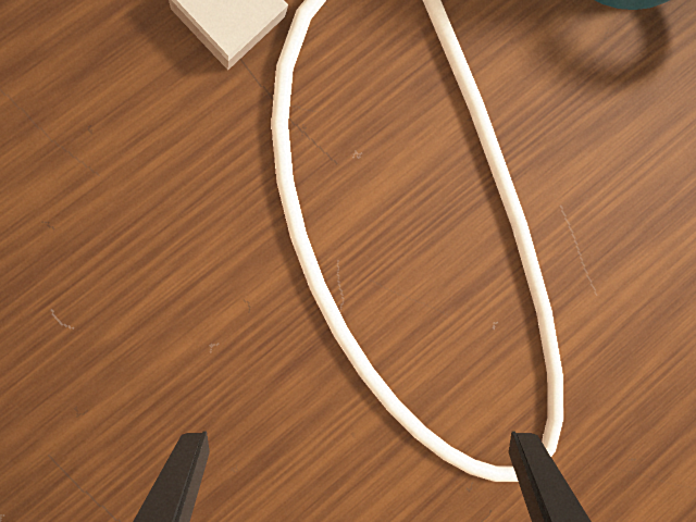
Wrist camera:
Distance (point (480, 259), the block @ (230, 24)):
130 millimeters
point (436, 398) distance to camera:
242 millimeters
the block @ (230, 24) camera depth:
200 millimeters
